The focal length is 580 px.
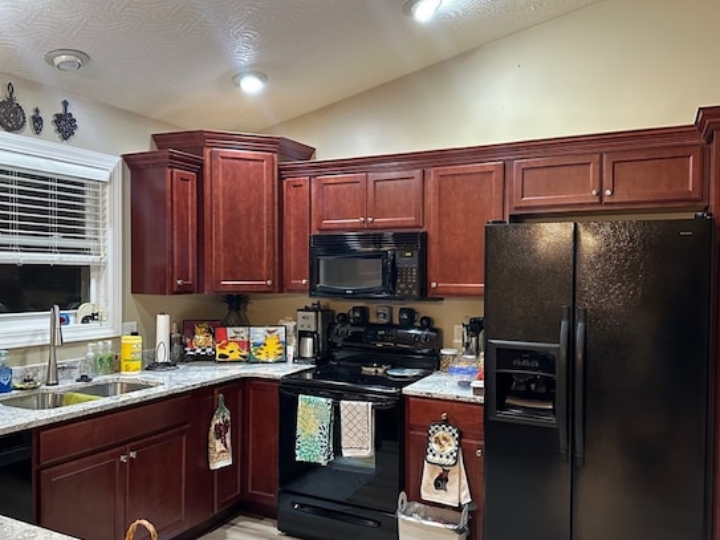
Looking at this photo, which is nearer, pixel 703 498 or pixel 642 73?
pixel 703 498

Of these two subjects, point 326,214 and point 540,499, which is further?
point 326,214

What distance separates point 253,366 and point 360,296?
830mm

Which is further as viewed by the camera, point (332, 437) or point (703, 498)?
point (332, 437)

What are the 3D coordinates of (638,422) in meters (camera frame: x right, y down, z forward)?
(1.19, 0.65, 2.45)

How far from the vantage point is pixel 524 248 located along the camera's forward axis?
8.75 ft

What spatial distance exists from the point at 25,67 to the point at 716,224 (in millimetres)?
3343

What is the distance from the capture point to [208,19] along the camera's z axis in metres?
2.79

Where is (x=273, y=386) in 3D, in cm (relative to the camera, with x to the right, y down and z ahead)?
(-51, 69, 344)

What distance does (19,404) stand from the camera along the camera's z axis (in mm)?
2904

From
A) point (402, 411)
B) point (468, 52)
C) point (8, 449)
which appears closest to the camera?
point (8, 449)

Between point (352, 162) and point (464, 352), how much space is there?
4.48ft

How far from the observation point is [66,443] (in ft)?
8.33

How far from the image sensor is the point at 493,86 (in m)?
3.55

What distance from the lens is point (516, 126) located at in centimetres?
349

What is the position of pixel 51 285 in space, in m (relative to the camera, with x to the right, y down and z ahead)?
(-1.77, 0.09, 3.35)

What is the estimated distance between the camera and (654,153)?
2.86 m

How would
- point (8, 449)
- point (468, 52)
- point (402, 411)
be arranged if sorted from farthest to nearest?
point (468, 52)
point (402, 411)
point (8, 449)

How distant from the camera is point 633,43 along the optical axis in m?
3.18

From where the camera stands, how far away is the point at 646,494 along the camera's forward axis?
2.44 m

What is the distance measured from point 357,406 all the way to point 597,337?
1265mm

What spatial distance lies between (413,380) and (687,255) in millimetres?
1527

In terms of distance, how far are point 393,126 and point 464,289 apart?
49.1 inches
